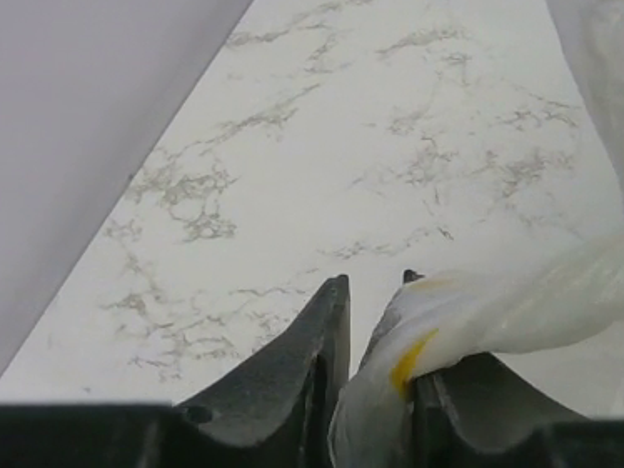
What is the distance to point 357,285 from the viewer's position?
0.44 meters

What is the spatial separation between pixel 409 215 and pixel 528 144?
94 mm

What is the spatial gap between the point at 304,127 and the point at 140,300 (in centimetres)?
18.6

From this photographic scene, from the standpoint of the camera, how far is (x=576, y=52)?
0.260ft

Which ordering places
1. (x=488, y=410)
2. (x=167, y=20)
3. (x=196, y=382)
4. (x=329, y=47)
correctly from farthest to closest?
(x=167, y=20), (x=329, y=47), (x=196, y=382), (x=488, y=410)

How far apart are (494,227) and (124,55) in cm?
35.6

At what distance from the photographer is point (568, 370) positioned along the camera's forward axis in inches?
13.80

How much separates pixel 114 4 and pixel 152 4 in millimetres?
38

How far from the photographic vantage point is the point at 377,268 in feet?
1.44

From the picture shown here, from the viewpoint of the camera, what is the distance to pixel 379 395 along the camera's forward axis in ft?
0.34

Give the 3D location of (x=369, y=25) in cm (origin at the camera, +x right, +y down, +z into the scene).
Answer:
(4.9, -17.7, 54.7)

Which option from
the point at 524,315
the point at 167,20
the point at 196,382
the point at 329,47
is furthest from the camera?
the point at 167,20

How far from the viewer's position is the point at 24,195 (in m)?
0.55

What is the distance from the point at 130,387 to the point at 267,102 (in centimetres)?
25.2

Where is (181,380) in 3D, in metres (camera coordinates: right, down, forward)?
(-0.090, 0.102, 0.472)

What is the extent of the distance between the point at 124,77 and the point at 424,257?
32.3 centimetres

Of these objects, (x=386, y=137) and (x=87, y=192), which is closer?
(x=386, y=137)

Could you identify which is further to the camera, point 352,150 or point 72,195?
point 72,195

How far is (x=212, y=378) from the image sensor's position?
0.46 m

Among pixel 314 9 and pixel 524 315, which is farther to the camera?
pixel 314 9

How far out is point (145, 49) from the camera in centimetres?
59.1

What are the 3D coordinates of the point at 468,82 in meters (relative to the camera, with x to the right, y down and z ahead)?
(0.116, -0.113, 0.473)

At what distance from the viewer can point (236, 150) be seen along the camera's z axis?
0.55 meters
